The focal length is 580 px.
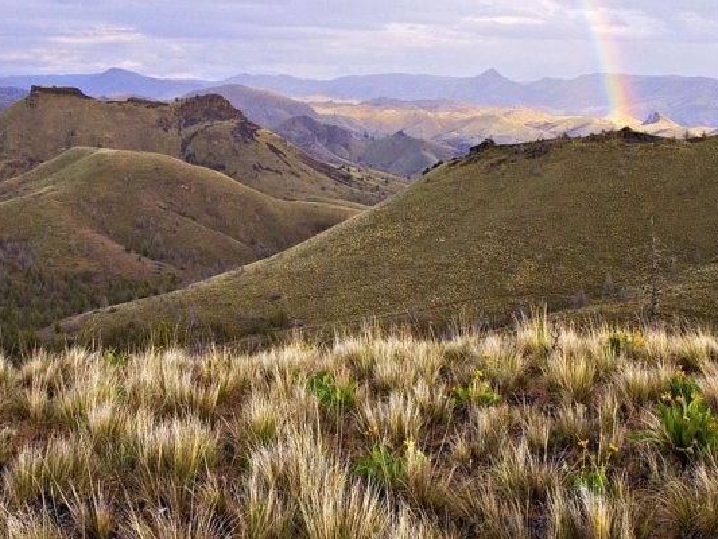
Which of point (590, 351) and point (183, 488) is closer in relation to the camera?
point (183, 488)

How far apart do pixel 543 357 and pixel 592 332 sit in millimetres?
1866

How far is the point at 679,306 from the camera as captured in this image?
36.1 meters

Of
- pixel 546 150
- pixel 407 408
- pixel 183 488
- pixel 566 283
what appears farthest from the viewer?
pixel 546 150

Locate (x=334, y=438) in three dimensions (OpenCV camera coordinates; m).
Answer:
(-0.21, 1.46, 4.98)

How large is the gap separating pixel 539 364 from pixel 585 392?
4.57 ft

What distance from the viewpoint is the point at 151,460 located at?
4.26 m

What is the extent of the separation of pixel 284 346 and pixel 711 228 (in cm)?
5680

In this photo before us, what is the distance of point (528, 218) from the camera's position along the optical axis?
2451 inches

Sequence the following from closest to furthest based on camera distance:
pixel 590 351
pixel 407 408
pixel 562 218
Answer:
pixel 407 408, pixel 590 351, pixel 562 218

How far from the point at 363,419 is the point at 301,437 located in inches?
38.3

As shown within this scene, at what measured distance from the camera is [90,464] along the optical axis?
4256 mm

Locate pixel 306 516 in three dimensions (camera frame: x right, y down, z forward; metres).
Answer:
(-0.29, 1.35, 3.13)

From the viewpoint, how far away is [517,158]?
76.5m

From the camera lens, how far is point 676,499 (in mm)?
3462

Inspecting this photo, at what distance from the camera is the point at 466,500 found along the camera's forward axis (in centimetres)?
374

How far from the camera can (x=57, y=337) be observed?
2372 inches

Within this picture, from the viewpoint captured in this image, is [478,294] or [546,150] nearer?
[478,294]

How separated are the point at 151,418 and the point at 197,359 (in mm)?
3766

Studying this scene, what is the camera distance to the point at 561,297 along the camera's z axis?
48497mm

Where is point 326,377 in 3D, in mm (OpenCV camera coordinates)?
(-351, 1173, 6212)

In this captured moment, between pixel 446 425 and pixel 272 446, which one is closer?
pixel 272 446

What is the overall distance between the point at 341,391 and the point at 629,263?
5186 cm
